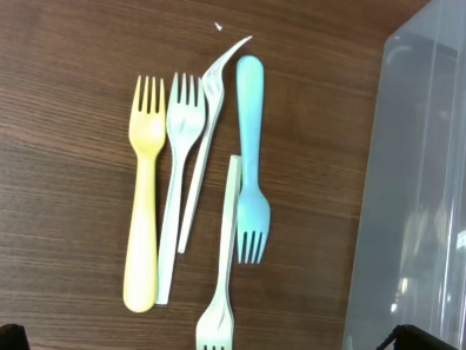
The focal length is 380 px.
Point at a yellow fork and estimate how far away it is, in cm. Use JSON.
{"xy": [147, 113], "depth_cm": 27.3}
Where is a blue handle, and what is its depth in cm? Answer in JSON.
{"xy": [250, 77], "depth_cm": 29.1}
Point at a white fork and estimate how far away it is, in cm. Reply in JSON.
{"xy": [215, 325], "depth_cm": 26.3}
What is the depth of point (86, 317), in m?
0.247
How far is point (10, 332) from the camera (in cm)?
8.8
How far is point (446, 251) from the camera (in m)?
0.219
